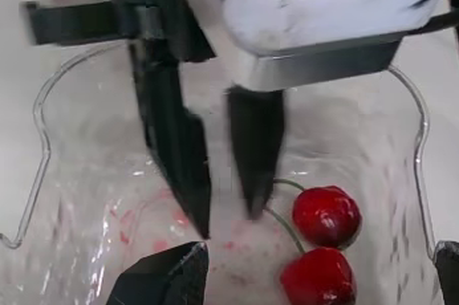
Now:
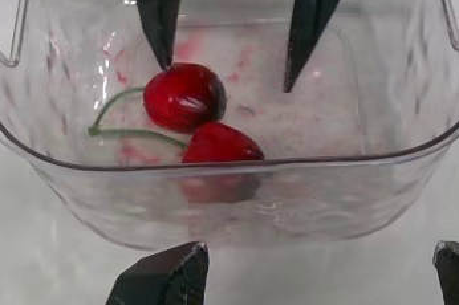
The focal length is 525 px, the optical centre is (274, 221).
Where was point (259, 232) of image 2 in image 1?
out of view
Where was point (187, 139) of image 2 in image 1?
out of view
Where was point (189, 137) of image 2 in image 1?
hidden
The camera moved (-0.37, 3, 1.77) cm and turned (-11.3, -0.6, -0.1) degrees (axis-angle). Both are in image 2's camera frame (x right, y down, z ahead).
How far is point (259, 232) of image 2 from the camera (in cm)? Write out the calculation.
Same point in image 1: out of view, so can't triangulate
Depth ≈ 19.6 cm
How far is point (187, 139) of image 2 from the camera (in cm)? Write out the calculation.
Same point in image 1: out of view, so can't triangulate
Depth ≈ 21.3 cm
